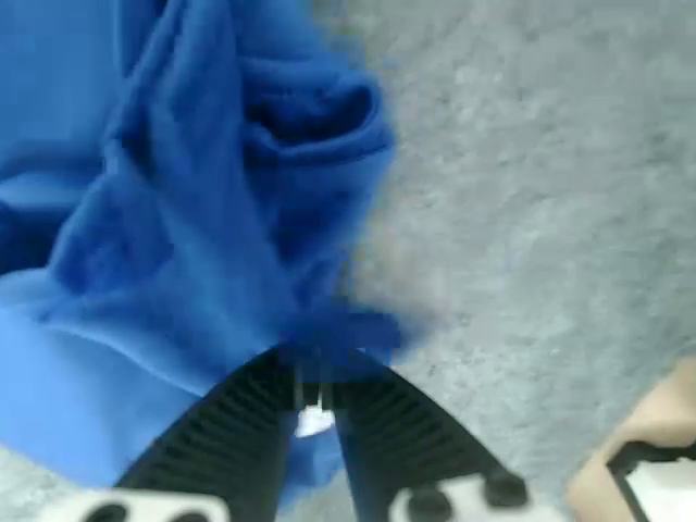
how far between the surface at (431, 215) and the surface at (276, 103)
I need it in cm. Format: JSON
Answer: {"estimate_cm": 6}
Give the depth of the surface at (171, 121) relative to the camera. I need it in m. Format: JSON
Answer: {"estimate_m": 0.11}
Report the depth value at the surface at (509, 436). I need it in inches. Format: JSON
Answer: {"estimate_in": 7}
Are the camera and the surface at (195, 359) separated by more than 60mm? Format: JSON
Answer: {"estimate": true}
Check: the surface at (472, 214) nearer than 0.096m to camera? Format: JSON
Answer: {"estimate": false}
